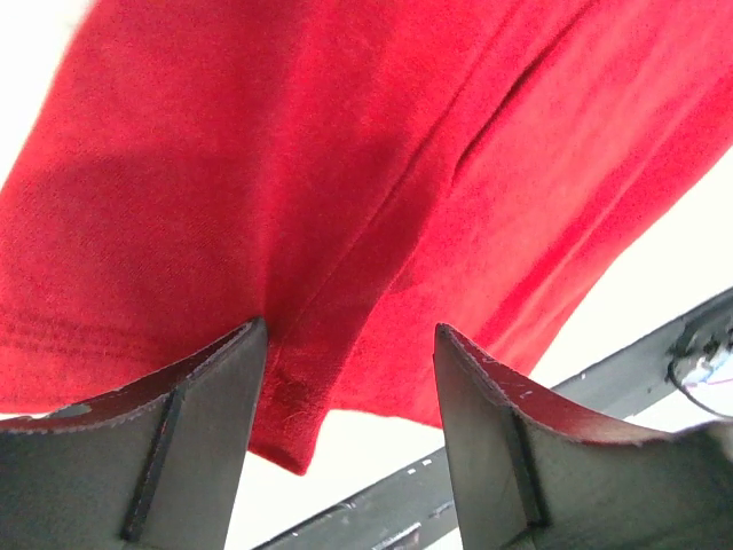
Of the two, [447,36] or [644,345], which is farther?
[644,345]

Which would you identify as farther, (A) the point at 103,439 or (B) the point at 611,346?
(B) the point at 611,346

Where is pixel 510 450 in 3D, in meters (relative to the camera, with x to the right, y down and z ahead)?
(0.023, 0.027, 0.071)

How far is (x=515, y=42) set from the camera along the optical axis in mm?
135

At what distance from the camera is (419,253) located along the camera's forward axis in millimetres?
161

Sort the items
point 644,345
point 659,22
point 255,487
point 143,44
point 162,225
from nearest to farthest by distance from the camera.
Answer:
point 143,44
point 162,225
point 659,22
point 255,487
point 644,345

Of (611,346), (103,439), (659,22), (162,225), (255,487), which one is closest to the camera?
(103,439)

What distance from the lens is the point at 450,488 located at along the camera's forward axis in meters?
0.300

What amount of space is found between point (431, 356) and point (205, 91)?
0.440ft

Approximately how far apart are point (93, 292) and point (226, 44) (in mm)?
74

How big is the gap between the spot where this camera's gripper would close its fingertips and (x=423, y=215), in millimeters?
46

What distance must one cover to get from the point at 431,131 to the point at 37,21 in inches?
3.90

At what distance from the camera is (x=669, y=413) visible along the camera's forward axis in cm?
48.5

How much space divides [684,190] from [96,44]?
0.238m

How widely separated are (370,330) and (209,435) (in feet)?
0.269

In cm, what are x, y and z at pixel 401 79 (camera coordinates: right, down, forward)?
(1.0, -5.6, 12.6)

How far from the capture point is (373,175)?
0.139 metres

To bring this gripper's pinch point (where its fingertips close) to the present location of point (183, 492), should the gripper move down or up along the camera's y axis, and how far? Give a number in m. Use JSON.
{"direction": "down", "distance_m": 0.024}

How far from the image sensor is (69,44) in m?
0.090

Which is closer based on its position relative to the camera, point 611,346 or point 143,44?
point 143,44

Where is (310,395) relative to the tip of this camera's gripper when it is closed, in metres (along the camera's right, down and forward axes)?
(-0.015, 0.027, 0.022)

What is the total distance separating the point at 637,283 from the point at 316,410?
219mm

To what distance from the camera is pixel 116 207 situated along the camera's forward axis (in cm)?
11.4

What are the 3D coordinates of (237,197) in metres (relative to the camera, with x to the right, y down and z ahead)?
(-0.035, -0.022, 0.125)

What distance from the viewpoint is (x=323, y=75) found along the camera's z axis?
0.385 ft

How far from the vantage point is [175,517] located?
8.4cm

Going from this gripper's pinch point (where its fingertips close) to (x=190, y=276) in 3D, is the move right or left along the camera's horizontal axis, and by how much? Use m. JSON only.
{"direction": "left", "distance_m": 0.045}
